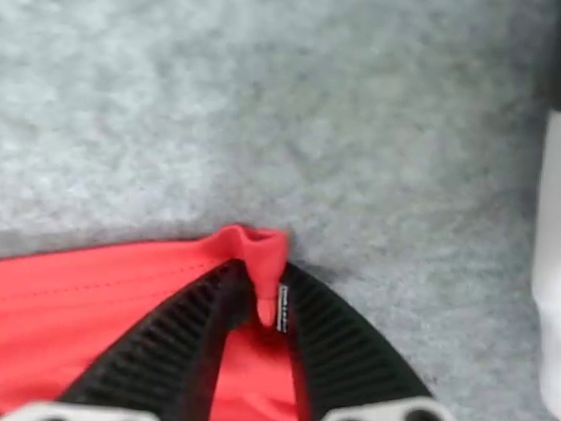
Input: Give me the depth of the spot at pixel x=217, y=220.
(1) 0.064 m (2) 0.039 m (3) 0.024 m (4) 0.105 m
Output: 4
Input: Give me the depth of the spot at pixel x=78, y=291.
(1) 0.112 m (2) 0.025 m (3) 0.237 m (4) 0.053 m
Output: 1
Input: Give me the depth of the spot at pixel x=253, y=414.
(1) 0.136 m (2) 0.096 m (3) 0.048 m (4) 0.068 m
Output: 1
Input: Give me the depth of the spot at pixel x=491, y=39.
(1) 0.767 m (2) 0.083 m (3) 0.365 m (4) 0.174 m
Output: 2
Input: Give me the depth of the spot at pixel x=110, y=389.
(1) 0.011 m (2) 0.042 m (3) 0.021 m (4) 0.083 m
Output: 4
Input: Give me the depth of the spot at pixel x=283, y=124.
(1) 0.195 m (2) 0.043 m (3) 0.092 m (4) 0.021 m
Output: 3
